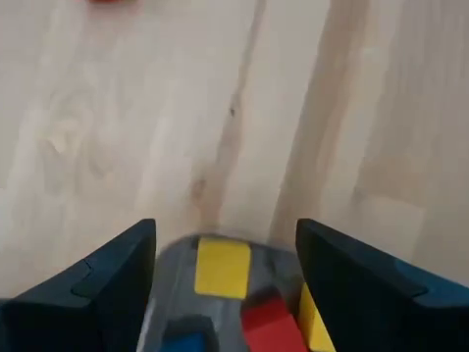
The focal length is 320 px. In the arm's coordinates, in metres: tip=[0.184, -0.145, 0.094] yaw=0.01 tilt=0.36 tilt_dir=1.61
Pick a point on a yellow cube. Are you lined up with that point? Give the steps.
Yellow cube: at (223, 264)
Going straight down, the gripper lands at: (211, 208)
Error right in the image ~ 0.006 m
Error up in the image ~ -0.028 m
Image right, in the arm's axes = (cos(yaw), sin(yaw)) = (cos(0.01), sin(0.01)) = (1.000, 0.010)
Image up, in the arm's axes = (-sin(yaw), cos(yaw)) = (-0.010, 1.000)
Move = error right * image right + error up * image up = 0.006 * (1.000, 0.010) + (-0.028) * (-0.010, 1.000) = (0.006, -0.028) m
Target = tip + move = (0.184, -0.145) + (0.006, -0.028) = (0.190, -0.173) m
Distance to move = sqrt(0.006**2 + (-0.028)**2) = 0.029 m
Lined up (within 0.02 m)? 0.029 >= 0.02, so no
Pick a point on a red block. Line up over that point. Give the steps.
Red block: at (273, 336)
Going straight down, the gripper lands at: (211, 208)
Error right in the image ~ 0.034 m
Error up in the image ~ -0.069 m
Image right, in the arm's axes = (cos(yaw), sin(yaw)) = (cos(0.01), sin(0.01)) = (1.000, 0.010)
Image up, in the arm's axes = (-sin(yaw), cos(yaw)) = (-0.010, 1.000)
Move = error right * image right + error up * image up = 0.034 * (1.000, 0.010) + (-0.069) * (-0.010, 1.000) = (0.035, -0.069) m
Target = tip + move = (0.184, -0.145) + (0.035, -0.069) = (0.219, -0.214) m
Distance to move = sqrt(0.035**2 + (-0.069)**2) = 0.077 m
Lined up before the move (within 0.02 m)? 0.077 >= 0.02, so no
